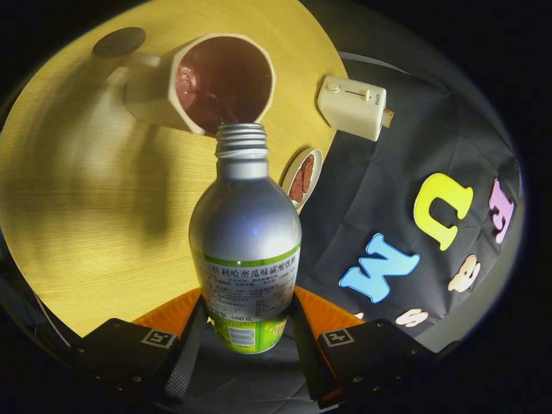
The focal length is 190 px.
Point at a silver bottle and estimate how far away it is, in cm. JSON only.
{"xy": [244, 222], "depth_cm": 8.3}
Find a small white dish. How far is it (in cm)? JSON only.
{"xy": [290, 174], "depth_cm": 46.5}
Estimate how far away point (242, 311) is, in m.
0.098
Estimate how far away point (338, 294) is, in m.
0.759
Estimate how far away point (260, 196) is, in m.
0.088
